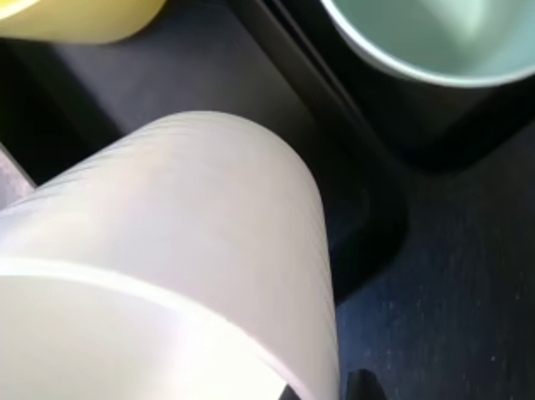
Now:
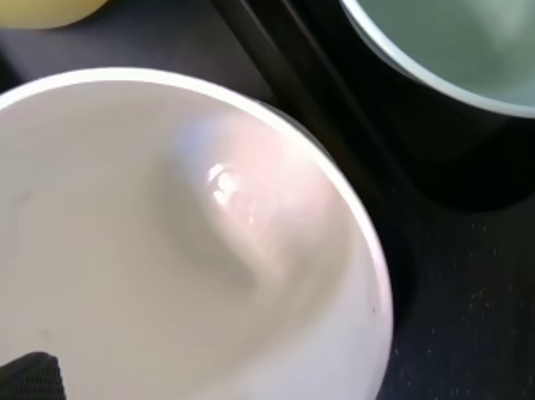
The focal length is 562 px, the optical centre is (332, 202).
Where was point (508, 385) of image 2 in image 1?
[487, 330]
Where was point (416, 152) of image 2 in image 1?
[399, 137]
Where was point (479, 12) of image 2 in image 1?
[445, 22]
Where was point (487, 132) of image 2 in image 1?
[457, 118]
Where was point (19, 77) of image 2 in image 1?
[76, 89]
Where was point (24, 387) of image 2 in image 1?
on the gripper
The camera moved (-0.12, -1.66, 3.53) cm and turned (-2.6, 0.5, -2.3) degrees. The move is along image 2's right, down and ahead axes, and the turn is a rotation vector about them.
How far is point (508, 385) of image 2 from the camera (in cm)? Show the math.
Same point in image 1: (487, 330)
Lens distortion: small
Corrected for the turn = (487, 330) rotated by (2.6, -0.5, 2.3) degrees = (476, 309)
Shift in y = 309 - 385 = -76 px
Pixels from centre = 309 - 202 = 107 px
Depth = (focal length * move down - pixels from centre * move ahead) / shift = (562 * (-1.66) - 107 * 3.53) / (-76) = (-932.92 - 377.71) / (-76) = -1310.63 / (-76) = 17.2 cm
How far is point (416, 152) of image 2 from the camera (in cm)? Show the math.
Same point in image 1: (399, 137)
Lens distortion: small
Corrected for the turn = (399, 137) rotated by (2.6, -0.5, 2.3) degrees = (398, 114)
Shift in y = 114 - 152 = -38 px
Pixels from centre = 114 - 202 = -88 px
Depth = (focal length * move down - pixels from centre * move ahead) / shift = (562 * (-1.66) - (-88) * 3.53) / (-38) = (-932.92 - (-310.64)) / (-38) = -622.28 / (-38) = 16.4 cm
